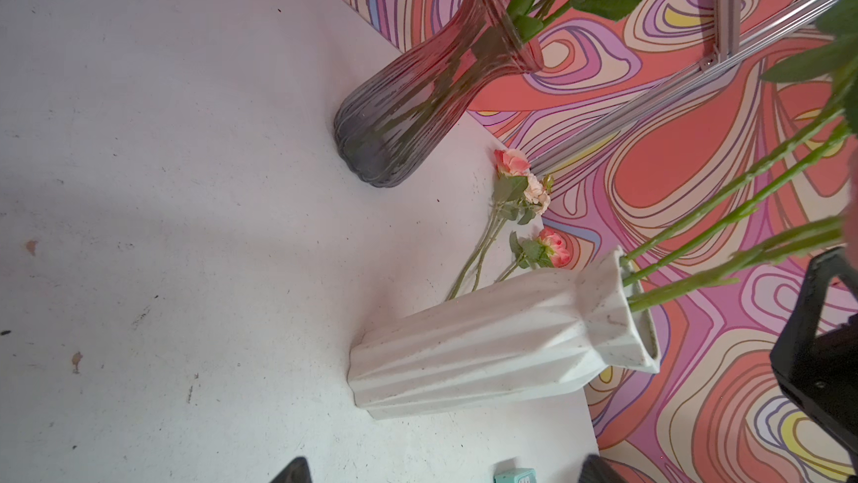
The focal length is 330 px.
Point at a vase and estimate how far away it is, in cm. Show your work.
Location: (401, 111)
Edges: (344, 160), (512, 25)
Size in the image = √((512 − 344)² + (160 − 25)²) = 216 px
Physical size ≈ 20.7 cm
Depth = focal length × physical size ÷ size in the image = 330 × 20.7 ÷ 216 = 31.6 cm
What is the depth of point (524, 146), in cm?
87.9
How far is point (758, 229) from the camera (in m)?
0.629
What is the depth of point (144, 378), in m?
0.202
